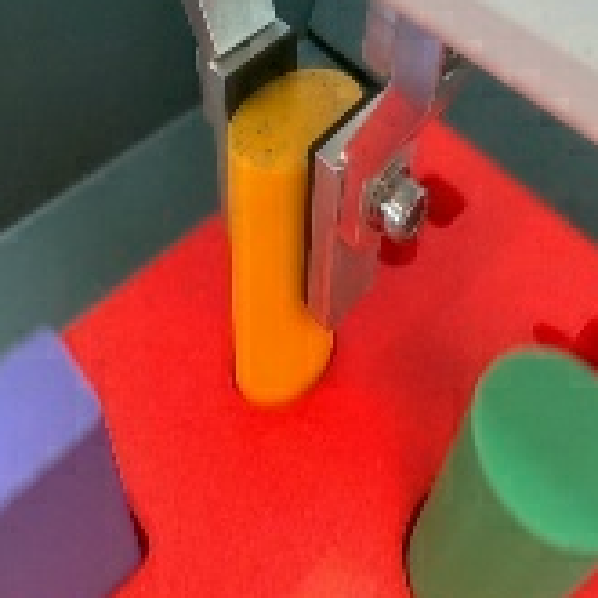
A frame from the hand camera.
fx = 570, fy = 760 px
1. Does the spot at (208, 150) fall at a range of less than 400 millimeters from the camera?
Yes
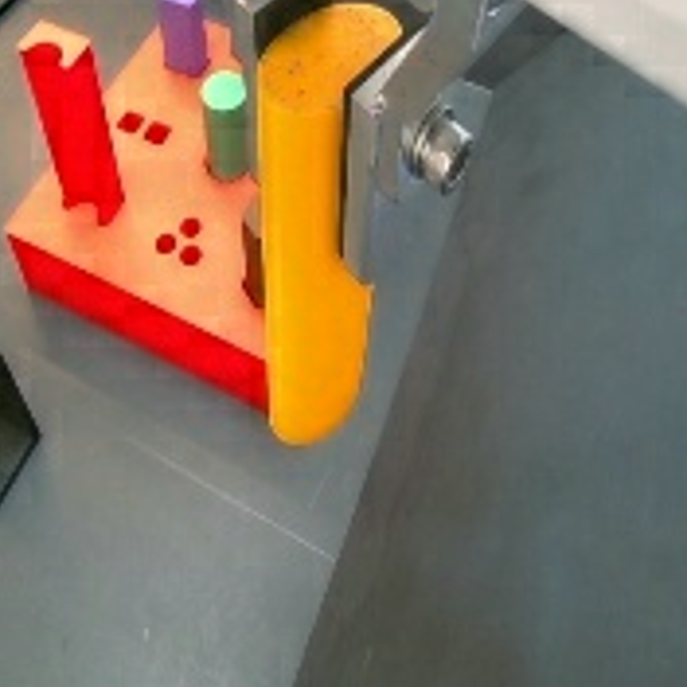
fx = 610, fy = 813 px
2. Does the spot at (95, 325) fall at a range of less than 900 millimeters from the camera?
Yes
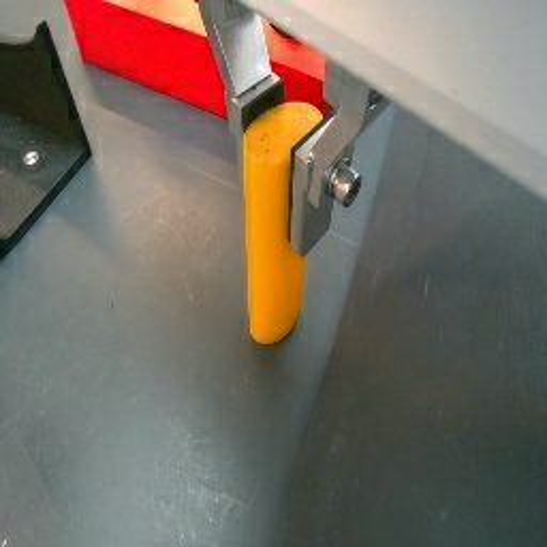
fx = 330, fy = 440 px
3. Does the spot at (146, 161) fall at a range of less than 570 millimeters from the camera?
Yes
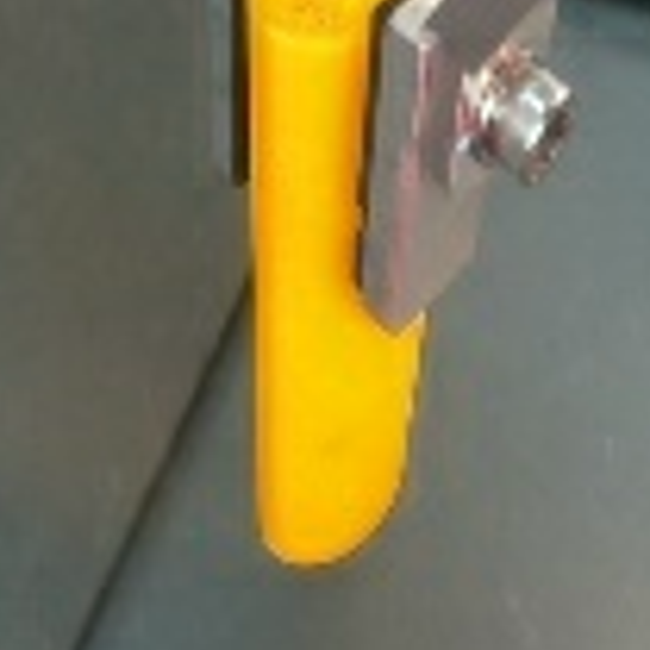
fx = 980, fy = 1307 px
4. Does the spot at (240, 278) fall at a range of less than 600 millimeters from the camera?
Yes
